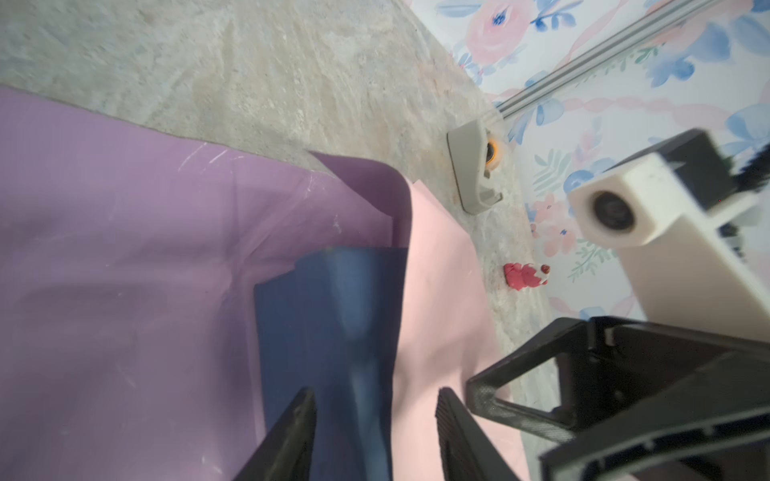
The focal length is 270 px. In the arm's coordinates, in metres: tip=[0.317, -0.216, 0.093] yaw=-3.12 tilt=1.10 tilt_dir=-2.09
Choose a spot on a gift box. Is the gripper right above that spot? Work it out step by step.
Gift box: at (325, 333)
Spot straight below the gripper: (375, 396)
Gap right in the image ≈ -0.017 m
Gap up in the image ≈ 0.020 m
Image right, in the arm's axes = (cos(yaw), sin(yaw)) = (cos(-3.12), sin(-3.12)) = (-1.000, -0.022)
Image up, in the arm's axes = (-sin(yaw), cos(yaw)) = (0.022, -1.000)
Move = gap right * image right + gap up * image up = -0.017 * (-1.000, -0.022) + 0.020 * (0.022, -1.000) = (0.017, -0.020) m
New position = tip + move = (0.317, -0.216) + (0.017, -0.020) = (0.334, -0.236) m
Distance to move = sqrt(0.017^2 + (-0.020)^2) = 0.026 m
Lined up (within 0.02 m)? 0.026 >= 0.02, so no
